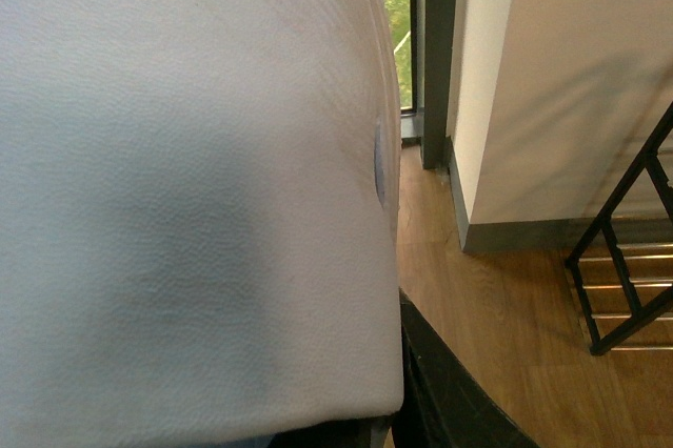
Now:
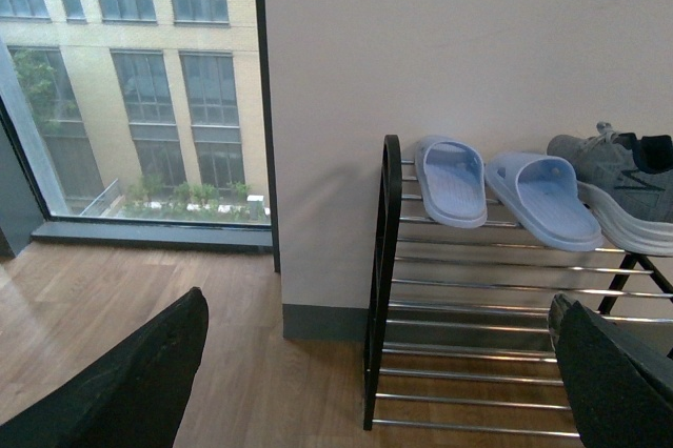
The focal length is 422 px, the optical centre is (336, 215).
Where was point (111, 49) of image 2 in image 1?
out of view
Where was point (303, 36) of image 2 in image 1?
out of view
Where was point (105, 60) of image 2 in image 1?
out of view
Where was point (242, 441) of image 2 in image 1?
hidden
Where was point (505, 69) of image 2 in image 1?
out of view
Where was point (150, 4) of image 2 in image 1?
out of view
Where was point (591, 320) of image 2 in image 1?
on the gripper
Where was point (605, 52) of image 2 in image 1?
out of view
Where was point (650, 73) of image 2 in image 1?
out of view
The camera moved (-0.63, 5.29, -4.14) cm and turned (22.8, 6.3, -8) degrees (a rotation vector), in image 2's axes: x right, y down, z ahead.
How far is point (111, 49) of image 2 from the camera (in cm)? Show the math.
In image 1: out of view, so can't triangulate
Depth ~ 112.8 cm
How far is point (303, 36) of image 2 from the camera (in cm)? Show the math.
In image 1: out of view, so can't triangulate
Depth ~ 60.3 cm
